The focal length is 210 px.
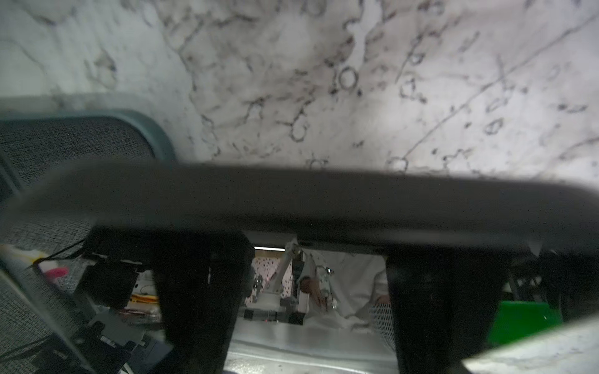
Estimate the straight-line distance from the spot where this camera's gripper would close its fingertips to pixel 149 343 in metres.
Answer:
0.073

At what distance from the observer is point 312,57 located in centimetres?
5.8

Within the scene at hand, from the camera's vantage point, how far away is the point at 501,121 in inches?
2.56

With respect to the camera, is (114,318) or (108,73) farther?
(114,318)

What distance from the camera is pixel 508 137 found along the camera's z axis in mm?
67

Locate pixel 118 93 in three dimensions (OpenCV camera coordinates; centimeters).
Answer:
(-5.6, -2.7, 6.2)

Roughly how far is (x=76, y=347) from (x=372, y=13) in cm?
17.1

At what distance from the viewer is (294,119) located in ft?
0.213

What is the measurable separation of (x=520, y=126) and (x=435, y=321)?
0.205ft

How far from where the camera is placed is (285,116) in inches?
2.54

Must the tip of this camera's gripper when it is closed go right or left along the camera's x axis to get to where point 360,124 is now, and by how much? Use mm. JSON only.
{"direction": "right", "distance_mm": 17}

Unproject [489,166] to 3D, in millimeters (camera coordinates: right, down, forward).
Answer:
(61, -8, 71)

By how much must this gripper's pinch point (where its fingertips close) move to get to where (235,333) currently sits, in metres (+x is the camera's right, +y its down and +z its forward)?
(-0.034, 0.012, 0.005)

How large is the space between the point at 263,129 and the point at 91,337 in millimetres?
118

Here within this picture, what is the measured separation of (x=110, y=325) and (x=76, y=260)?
3.4 cm

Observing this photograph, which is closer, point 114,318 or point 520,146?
point 520,146

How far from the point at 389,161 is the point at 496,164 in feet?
0.119

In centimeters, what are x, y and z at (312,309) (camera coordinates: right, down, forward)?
(0.2, 4.8, 9.0)

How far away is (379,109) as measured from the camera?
2.50 inches

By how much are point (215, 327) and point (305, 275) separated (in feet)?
0.130

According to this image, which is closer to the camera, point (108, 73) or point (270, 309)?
point (108, 73)

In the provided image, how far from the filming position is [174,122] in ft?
0.214

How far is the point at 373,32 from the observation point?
56 mm

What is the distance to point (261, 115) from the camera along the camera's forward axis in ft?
0.211
